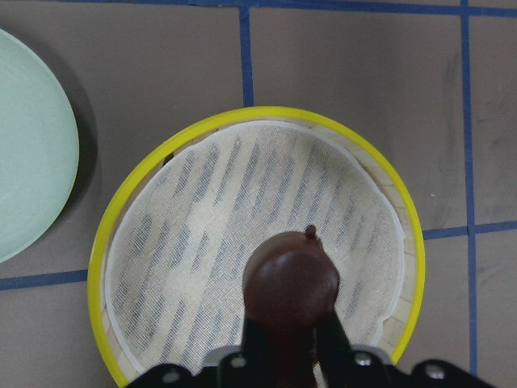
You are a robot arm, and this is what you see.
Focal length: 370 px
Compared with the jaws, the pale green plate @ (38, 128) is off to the left.
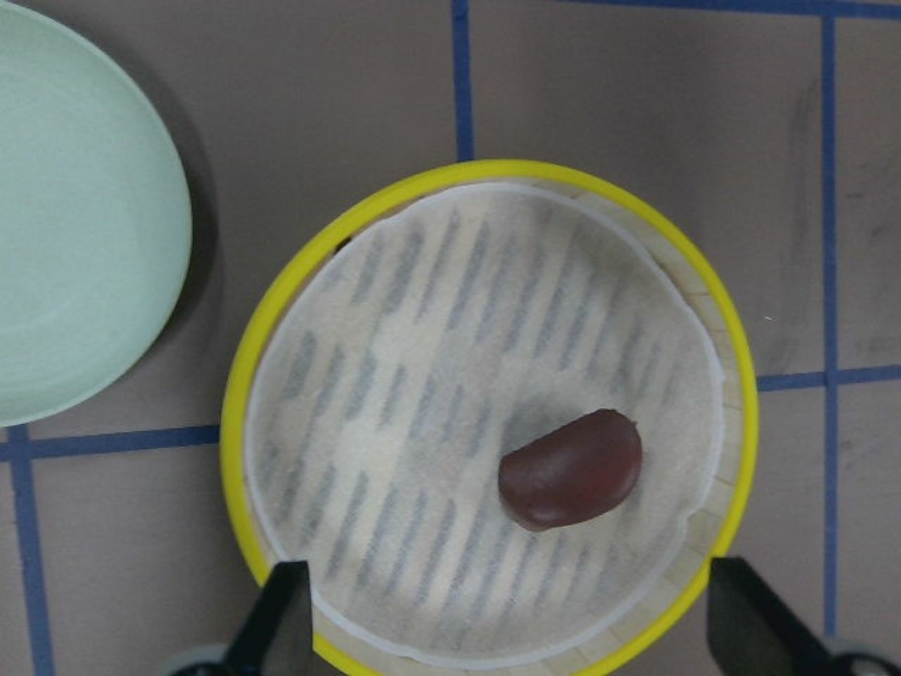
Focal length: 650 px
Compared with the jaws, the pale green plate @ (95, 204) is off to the left.
